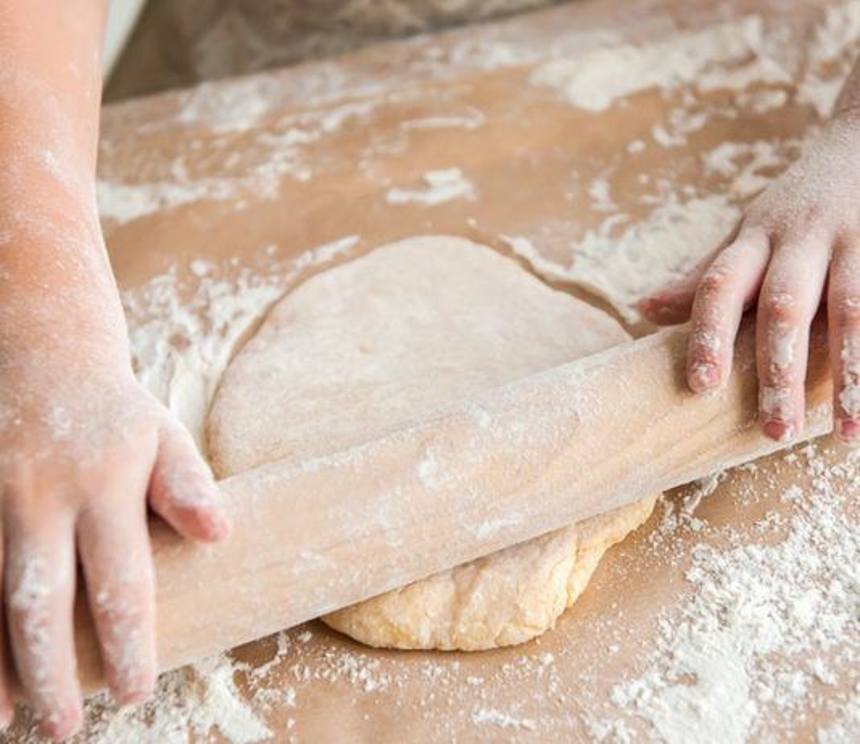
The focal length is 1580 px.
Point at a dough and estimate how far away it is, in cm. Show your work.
Location: (401, 379)
Endpoints: (340, 266), (533, 636)
Size in the image = √((533 - 340)² + (636 - 266)²) = 417 px
Actual size ≈ 15.5 cm
Distance = focal length × actual size / size in the image = 1580 × 15.5 / 417 = 58.7 cm
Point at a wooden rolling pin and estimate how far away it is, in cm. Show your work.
Location: (451, 493)
Endpoints: (78, 635), (825, 351)
Size in the image = √((825 - 78)² + (635 - 351)²) = 799 px
Actual size ≈ 25.6 cm
Distance = focal length × actual size / size in the image = 1580 × 25.6 / 799 = 50.6 cm
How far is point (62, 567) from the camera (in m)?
0.463
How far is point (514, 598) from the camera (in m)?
0.526
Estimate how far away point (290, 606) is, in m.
0.499
